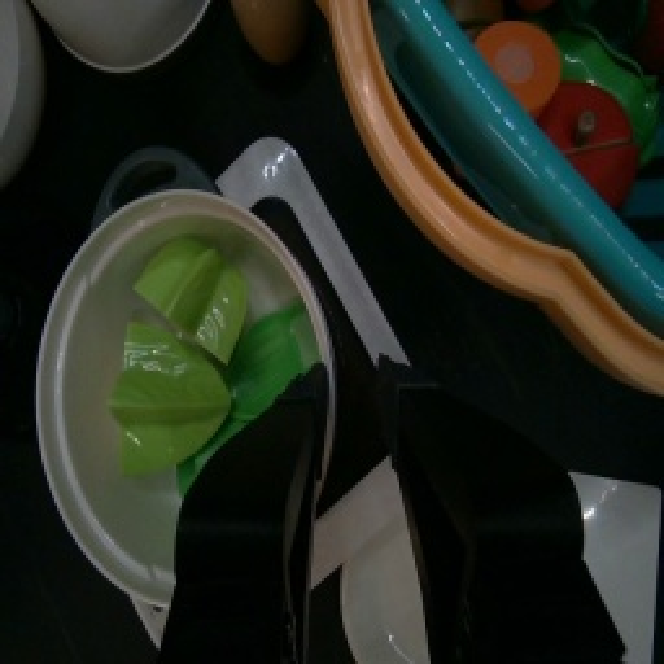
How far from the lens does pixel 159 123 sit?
0.271 metres

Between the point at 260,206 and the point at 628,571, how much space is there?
259 millimetres

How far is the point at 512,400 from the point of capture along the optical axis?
0.233 meters

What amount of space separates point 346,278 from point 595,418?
15.2 cm

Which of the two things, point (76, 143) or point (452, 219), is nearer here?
point (452, 219)

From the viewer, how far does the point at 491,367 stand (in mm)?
235

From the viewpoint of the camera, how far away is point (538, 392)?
0.760 feet

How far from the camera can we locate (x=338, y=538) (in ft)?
0.699

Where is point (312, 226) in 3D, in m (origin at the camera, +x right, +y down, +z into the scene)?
(-0.011, -0.045, 0.231)

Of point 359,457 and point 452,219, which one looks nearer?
point 452,219

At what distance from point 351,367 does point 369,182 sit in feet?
0.288

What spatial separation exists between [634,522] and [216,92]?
318mm

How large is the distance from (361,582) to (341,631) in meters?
0.027

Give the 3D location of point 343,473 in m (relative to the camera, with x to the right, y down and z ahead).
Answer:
(0.007, 0.056, 0.219)

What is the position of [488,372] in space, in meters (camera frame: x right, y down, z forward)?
(0.091, 0.017, 0.236)

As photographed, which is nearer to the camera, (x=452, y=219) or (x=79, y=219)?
(x=452, y=219)

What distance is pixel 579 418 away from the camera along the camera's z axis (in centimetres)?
22.8

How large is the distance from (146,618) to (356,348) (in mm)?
168

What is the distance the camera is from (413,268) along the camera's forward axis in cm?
24.4

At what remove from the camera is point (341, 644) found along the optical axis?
23.3 centimetres

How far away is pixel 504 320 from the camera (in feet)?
0.773
